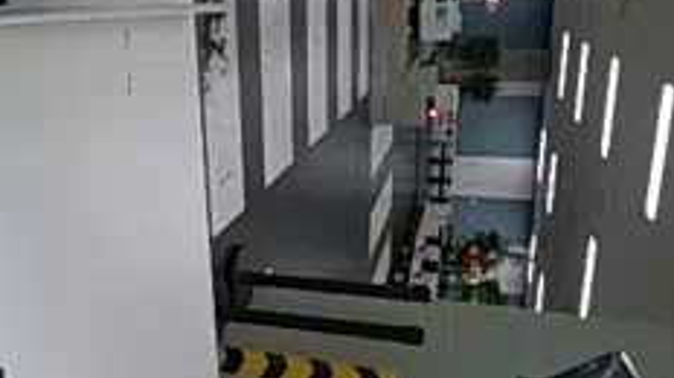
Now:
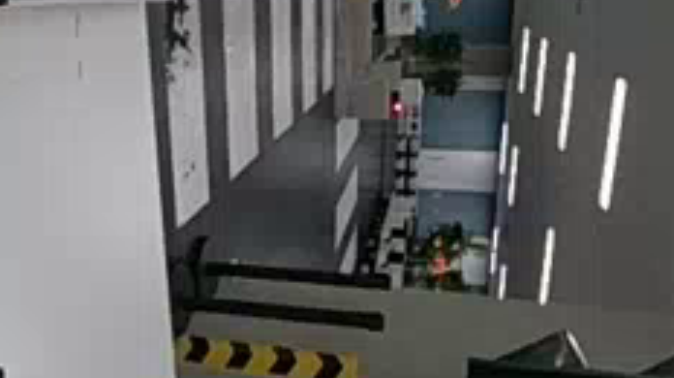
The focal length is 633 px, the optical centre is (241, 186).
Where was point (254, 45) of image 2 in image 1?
[290, 51]
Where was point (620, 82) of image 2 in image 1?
[667, 88]
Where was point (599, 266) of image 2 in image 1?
[645, 278]
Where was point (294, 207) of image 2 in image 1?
[329, 215]
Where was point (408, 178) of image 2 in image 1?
[442, 185]
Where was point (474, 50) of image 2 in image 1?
[512, 55]
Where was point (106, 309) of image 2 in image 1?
[152, 336]
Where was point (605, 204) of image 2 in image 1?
[652, 215]
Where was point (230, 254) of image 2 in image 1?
[265, 263]
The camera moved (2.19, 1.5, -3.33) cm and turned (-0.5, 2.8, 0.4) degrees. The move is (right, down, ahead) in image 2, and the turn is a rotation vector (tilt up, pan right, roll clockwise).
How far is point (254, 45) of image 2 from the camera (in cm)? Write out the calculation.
Same point in image 1: (290, 51)
Lens distortion: small
Without the rotation = (290, 51) rotated by (0.5, -2.8, -0.4) degrees = (258, 45)
Disparity in x = 258 - 254 = 4 px, too small to triangulate
Depth by eye ~ 367.0 cm
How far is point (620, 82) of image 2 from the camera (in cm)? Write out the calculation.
Same point in image 1: (667, 88)
Lens distortion: small
Without the rotation = (667, 88) rotated by (0.5, -2.8, -0.4) degrees = (623, 83)
Disparity in x = 623 - 620 = 3 px, too small to triangulate
Depth by eye ~ 572.2 cm
